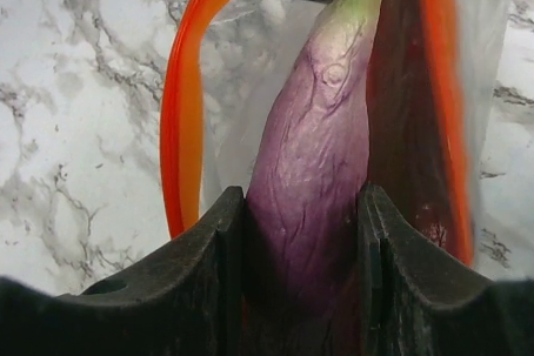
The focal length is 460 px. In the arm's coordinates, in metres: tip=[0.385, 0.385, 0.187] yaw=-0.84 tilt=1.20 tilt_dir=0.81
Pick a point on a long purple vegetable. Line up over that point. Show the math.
Long purple vegetable: pixel (301, 346)
Where the gripper would land: (304, 194)
Error right in the image ≈ 0.004 m
Error up in the image ≈ -0.044 m
Image right, in the arm's axes = (cos(yaw), sin(yaw)) = (cos(-0.84), sin(-0.84)) = (0.667, -0.745)
Image up, in the arm's axes = (-sin(yaw), cos(yaw)) = (0.745, 0.667)
Move = error right × image right + error up × image up = 0.004 × (0.667, -0.745) + (-0.044) × (0.745, 0.667) = (-0.030, -0.032) m
Target = tip + move = (0.385, 0.385) + (-0.030, -0.032) = (0.355, 0.353) m
Distance to move = √((-0.030)² + (-0.032)²) = 0.044 m
Lined up to begin with (within 0.02 m)? 0.044 ≥ 0.02, so no
